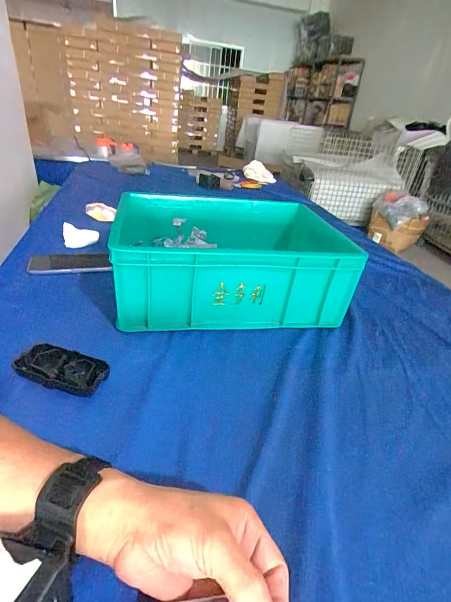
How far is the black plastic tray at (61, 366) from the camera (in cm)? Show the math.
Edges: (18, 357), (104, 380)
Physical span: about 11.4 cm
Span in the image = sqrt((104 - 18)^2 + (380 - 357)^2) = 89 px
Focal length: about 330 px
Distance = focal length * physical span / span in the image = 330 * 11.4 / 89 = 42.3 cm
